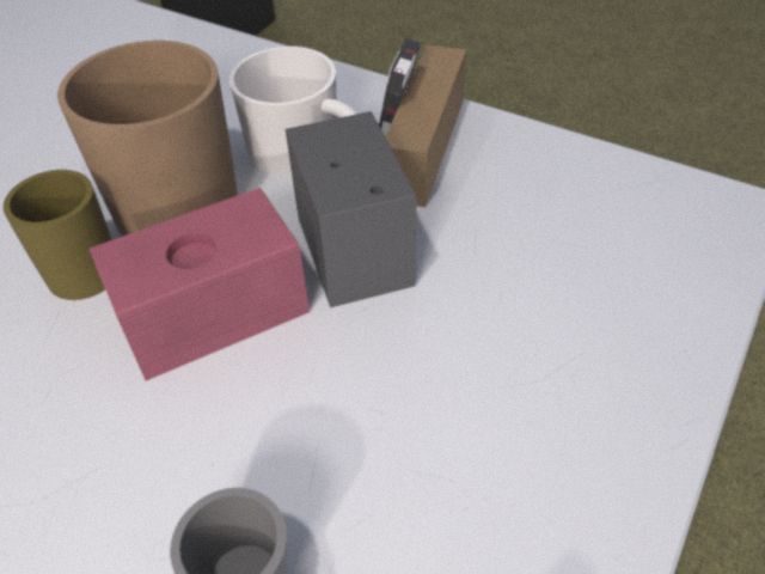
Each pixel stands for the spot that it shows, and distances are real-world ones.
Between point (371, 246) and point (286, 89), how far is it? 7.7 inches
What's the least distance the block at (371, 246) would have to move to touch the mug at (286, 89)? 1.0 inches
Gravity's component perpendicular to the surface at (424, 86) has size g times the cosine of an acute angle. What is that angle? 0 deg
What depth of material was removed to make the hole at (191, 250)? 0.3 inches
